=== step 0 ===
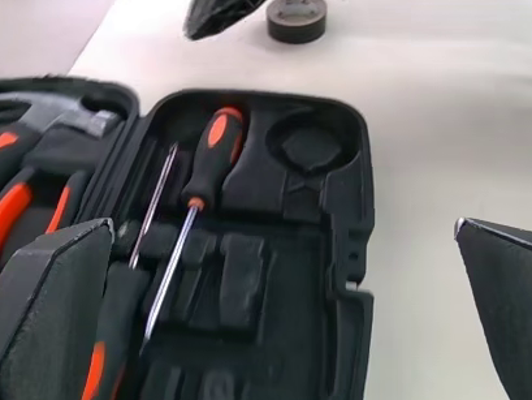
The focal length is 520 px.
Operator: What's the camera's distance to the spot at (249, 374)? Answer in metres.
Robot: 0.223
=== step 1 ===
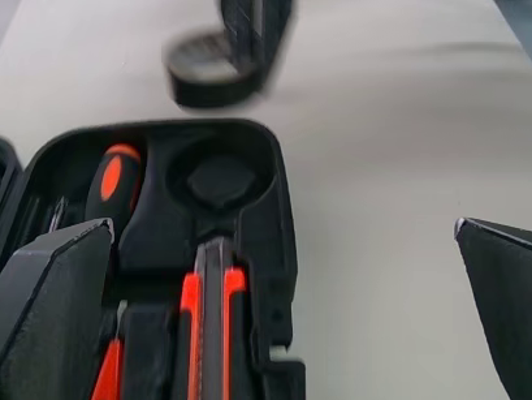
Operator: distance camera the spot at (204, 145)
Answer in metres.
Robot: 0.267
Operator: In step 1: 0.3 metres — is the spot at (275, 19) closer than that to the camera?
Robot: Yes
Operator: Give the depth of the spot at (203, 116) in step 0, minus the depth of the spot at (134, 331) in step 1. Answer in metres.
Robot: 0.134
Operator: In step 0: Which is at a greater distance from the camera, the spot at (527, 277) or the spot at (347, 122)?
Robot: spot at (347, 122)
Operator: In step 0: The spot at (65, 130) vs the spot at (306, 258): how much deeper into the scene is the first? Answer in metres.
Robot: 0.058
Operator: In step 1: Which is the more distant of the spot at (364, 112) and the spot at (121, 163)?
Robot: spot at (364, 112)
